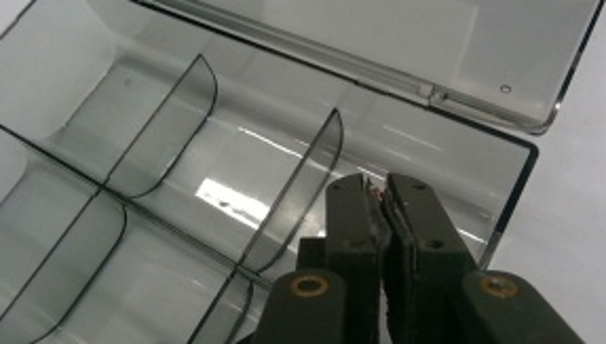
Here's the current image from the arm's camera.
Input: What's nearer the camera in this picture, the spot at pixel [545, 165] or the spot at pixel [461, 106]?
Output: The spot at pixel [461, 106]
Input: which one closer to camera, the spot at pixel [89, 193] or the spot at pixel [577, 142]?
Output: The spot at pixel [577, 142]
Input: From the camera, how far is the spot at pixel [495, 91] in centimeters? Say it as you would aloud.
Output: Sixteen centimetres
